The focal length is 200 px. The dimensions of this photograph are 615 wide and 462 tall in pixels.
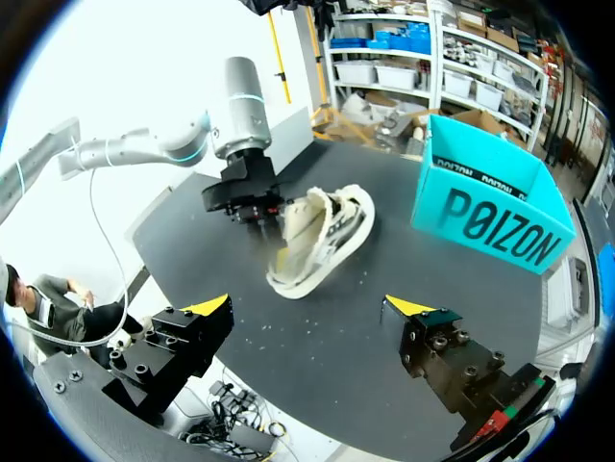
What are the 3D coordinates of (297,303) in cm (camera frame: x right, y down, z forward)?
(-2.0, 12.7, 32.9)

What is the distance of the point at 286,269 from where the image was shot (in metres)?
0.32

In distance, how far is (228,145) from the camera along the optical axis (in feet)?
0.85

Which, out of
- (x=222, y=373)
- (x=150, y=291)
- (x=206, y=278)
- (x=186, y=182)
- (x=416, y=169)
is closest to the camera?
(x=206, y=278)

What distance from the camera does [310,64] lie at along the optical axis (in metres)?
1.74

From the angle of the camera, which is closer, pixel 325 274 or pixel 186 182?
pixel 325 274

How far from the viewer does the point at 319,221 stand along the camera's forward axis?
353 millimetres

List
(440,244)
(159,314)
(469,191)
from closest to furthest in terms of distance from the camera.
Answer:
(159,314) < (469,191) < (440,244)

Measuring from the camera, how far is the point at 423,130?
4.995ft

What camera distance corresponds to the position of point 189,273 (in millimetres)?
402

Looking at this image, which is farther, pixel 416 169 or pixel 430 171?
pixel 416 169

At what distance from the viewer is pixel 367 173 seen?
0.52 meters

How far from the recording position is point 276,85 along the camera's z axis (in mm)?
1826

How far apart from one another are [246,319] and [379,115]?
2396mm

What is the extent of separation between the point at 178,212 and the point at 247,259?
1.161ft

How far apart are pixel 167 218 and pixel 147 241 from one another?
106 mm

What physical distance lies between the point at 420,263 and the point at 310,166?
0.40 metres

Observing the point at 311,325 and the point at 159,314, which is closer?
the point at 159,314

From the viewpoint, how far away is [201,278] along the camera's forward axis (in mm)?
389

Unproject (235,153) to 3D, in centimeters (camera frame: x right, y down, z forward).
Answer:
(-10.8, -11.2, 27.2)

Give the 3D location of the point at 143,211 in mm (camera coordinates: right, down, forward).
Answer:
(-945, -102, 875)

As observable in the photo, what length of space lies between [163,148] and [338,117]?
2398 millimetres

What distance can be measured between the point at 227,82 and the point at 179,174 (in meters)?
1.38
